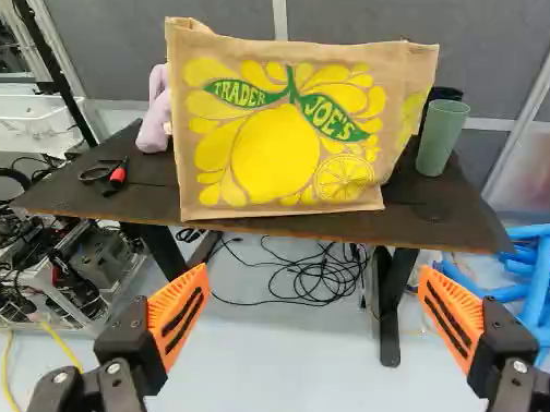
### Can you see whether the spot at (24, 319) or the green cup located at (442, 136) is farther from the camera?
The spot at (24, 319).

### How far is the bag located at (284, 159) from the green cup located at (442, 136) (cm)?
39.5 cm.

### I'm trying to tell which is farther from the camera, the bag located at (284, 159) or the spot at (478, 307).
The bag located at (284, 159).

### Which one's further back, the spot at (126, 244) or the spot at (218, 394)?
The spot at (126, 244).

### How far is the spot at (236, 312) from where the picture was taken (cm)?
108.3 cm.

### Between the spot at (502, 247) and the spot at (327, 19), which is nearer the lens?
The spot at (502, 247).

